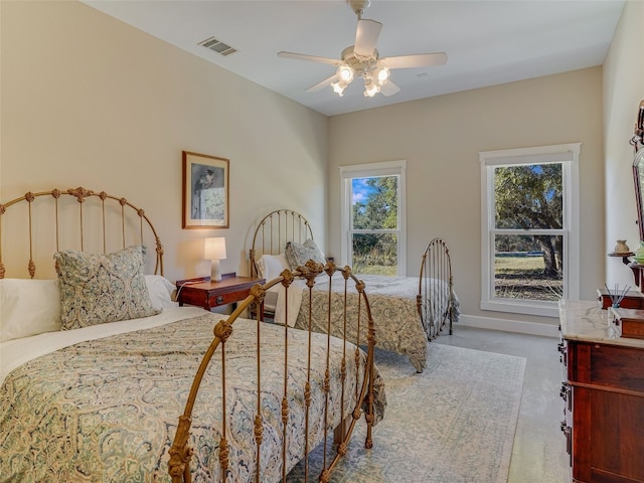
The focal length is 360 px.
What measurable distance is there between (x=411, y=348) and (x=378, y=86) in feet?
7.34

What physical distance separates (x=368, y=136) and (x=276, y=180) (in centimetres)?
167

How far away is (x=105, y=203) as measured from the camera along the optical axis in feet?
9.75

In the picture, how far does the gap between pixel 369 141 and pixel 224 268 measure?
2908 millimetres

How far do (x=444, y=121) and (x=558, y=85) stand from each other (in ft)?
4.26

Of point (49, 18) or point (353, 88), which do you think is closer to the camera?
point (49, 18)

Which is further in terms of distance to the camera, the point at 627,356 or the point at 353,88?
the point at 353,88

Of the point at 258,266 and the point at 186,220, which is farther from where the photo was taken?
the point at 258,266

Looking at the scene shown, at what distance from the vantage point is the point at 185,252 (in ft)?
11.8

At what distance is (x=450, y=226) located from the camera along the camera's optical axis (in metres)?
4.85

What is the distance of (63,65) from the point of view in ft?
8.89

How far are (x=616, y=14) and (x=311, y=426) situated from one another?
3918 millimetres

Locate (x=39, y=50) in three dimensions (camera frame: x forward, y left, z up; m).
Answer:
(2.58, 2.01, 1.36)

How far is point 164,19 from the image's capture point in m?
3.03

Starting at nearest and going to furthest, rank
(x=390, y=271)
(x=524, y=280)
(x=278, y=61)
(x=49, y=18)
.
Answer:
(x=49, y=18) < (x=278, y=61) < (x=524, y=280) < (x=390, y=271)

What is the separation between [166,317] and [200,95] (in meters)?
2.37

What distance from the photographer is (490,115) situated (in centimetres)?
455

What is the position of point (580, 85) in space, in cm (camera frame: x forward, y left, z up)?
(405, -289, 175)

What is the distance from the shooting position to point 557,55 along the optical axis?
12.2 ft

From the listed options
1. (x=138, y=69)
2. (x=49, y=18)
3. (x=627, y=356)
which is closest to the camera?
(x=627, y=356)

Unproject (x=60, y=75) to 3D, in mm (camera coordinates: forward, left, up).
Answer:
(2693, 1939, 1229)

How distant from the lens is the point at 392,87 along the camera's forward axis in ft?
10.4

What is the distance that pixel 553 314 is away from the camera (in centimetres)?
427
